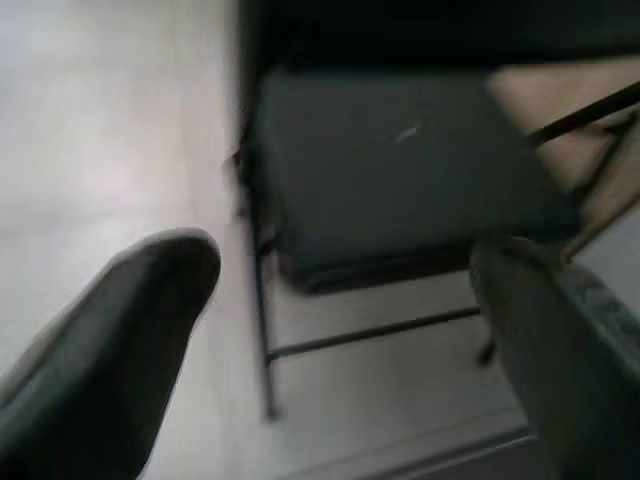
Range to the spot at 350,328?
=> 81.9cm
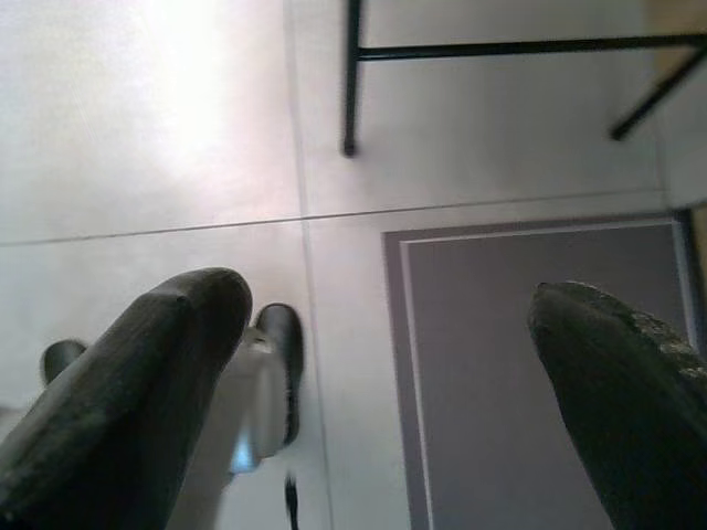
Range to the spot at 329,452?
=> 61.0cm
